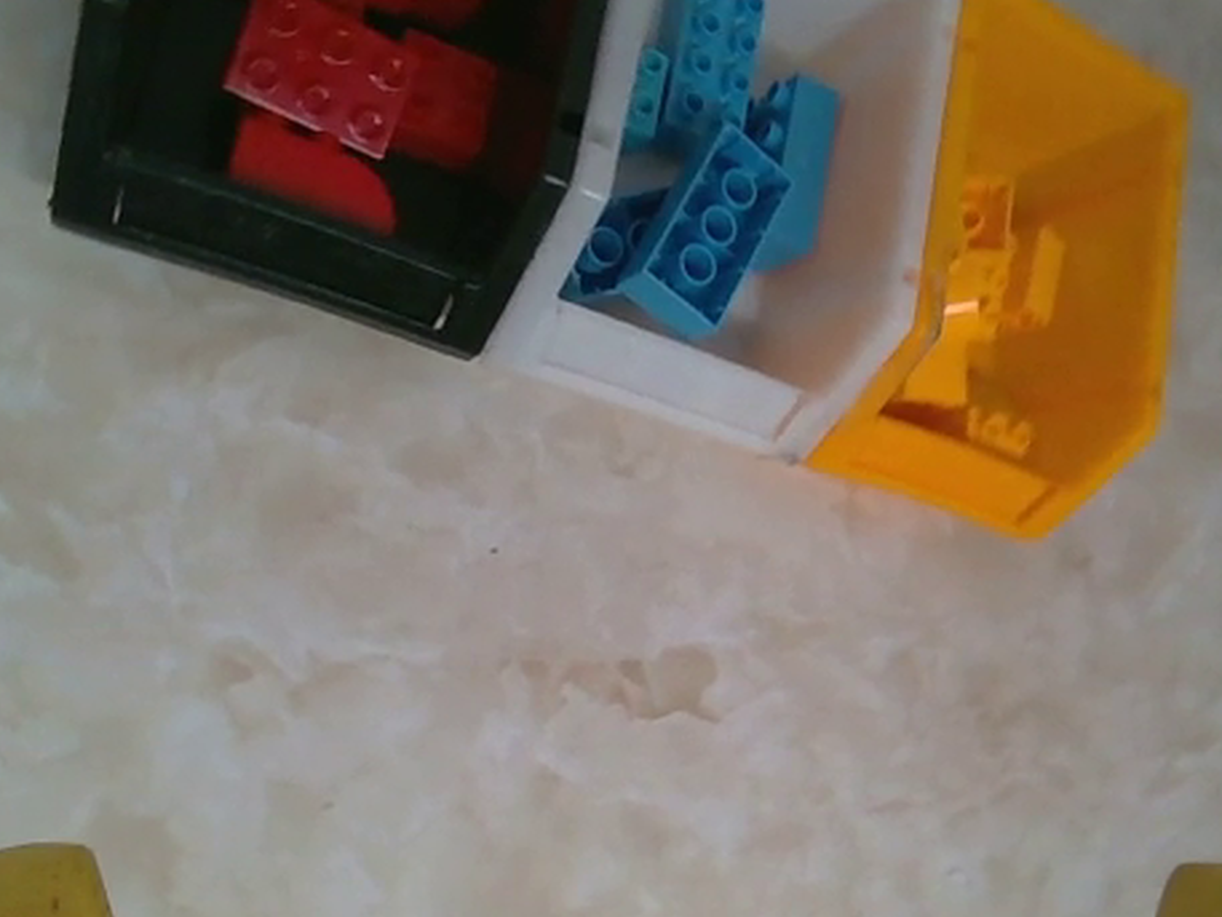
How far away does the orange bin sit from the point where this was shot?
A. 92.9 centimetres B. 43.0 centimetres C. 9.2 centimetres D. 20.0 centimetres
B
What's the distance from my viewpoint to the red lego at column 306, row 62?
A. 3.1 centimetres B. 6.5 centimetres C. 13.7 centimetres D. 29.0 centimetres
D
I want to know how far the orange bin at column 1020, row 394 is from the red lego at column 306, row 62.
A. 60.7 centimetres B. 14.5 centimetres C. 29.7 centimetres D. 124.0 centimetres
C
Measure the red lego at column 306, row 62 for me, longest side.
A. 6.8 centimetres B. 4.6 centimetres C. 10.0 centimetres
B
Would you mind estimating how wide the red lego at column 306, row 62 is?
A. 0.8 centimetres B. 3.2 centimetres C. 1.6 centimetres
B
